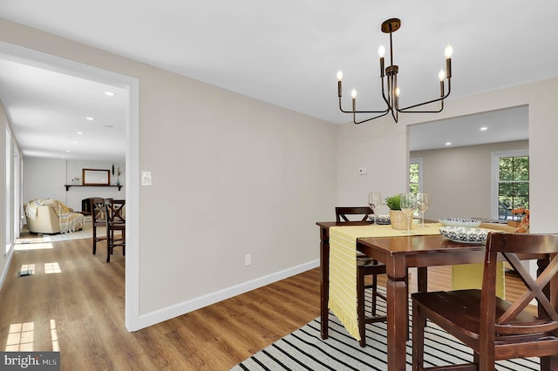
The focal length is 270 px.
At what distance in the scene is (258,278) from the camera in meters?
3.27

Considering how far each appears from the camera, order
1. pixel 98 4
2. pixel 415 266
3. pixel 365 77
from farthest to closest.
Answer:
pixel 365 77 > pixel 98 4 > pixel 415 266

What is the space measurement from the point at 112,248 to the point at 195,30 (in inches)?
164

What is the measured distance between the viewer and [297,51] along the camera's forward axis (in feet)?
7.09

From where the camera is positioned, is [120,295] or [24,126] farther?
[24,126]

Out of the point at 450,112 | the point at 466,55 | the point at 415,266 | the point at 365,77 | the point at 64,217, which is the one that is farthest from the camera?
the point at 64,217

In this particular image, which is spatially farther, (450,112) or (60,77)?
(450,112)

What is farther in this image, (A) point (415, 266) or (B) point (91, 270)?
(B) point (91, 270)

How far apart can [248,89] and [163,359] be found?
8.39 ft

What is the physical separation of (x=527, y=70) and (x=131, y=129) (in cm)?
361

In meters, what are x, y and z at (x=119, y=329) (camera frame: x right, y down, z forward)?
(-1.33, 1.21, 2.25)

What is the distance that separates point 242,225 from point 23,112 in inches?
147

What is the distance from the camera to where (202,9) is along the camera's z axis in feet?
5.41

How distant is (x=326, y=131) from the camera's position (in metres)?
4.28

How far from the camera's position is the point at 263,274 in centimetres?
334

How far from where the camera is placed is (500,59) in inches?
91.0

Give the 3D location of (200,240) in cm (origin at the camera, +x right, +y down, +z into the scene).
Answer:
(-79, 56, 271)

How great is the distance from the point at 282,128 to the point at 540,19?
2485 mm

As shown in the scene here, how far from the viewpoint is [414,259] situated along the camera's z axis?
1.25 m

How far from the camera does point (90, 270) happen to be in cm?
391

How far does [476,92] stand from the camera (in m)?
3.11

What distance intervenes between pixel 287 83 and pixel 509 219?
688cm

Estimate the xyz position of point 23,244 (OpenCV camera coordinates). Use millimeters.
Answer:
(-5356, 1236, 5660)
